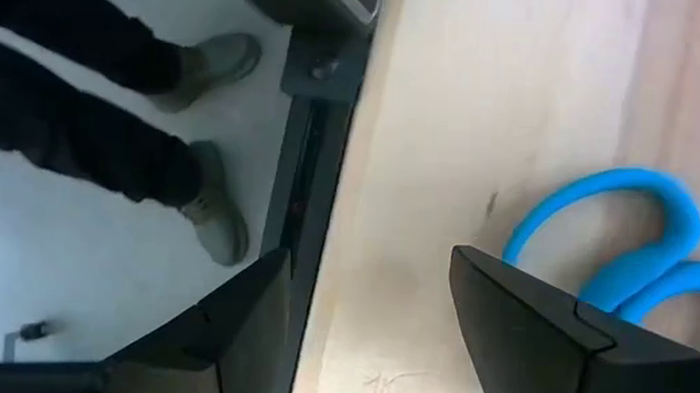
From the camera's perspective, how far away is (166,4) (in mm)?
1106

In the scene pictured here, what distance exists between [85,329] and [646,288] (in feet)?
4.687

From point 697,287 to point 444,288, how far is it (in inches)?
2.23

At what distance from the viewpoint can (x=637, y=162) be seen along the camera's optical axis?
0.107 metres

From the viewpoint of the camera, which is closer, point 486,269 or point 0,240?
point 486,269

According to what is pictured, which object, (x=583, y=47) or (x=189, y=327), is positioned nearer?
(x=189, y=327)

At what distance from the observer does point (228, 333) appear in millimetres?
65

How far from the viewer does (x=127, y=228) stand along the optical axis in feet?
3.889

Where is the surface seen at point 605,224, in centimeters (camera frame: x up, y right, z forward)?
(-0.7, 6.3, 10.9)

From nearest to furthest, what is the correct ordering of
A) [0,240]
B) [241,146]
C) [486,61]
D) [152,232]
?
[486,61], [241,146], [152,232], [0,240]

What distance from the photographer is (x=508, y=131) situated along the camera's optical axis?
11.5cm

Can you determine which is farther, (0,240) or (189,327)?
(0,240)

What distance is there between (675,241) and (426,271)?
5.8 centimetres

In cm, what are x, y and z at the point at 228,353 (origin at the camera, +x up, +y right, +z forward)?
(-2.2, -1.8, 6.2)

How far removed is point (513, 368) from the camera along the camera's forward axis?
0.084 m

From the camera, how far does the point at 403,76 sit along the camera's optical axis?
124 mm

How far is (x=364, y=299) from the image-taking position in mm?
127

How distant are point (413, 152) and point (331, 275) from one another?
0.140 ft

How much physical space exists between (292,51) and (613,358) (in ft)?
0.348

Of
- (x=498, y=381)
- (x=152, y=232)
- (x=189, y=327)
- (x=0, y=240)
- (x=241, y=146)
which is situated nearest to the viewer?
(x=189, y=327)

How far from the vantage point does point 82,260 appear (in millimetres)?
1230

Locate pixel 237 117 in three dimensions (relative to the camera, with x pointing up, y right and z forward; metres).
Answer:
(0.188, -0.269, 1.042)
